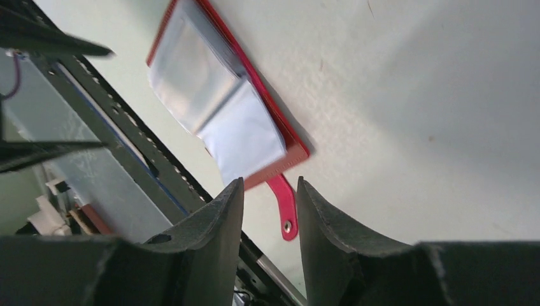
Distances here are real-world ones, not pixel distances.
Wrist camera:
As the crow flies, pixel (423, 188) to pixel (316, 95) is nine centimetres.
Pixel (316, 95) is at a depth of eighteen centimetres.
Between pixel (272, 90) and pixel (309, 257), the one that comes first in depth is pixel (309, 257).
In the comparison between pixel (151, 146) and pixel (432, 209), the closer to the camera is pixel (432, 209).
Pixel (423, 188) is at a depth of seventeen centimetres.
